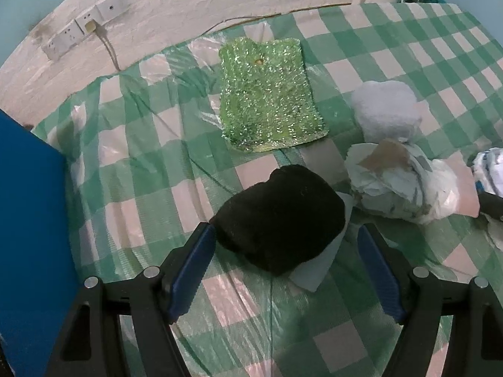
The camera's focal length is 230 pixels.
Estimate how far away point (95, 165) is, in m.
0.146
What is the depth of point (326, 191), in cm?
11.8
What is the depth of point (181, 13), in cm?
55.9
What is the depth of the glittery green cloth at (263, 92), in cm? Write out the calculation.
Actual size: about 7.5 cm
Edge pixels: (219, 100), (310, 84)
Apparent size = sqrt((310 - 219)^2 + (100 - 84)^2) = 92 px
Depth = focal length * actual size / apparent size = 230 * 7.5 / 92 = 18.8 cm
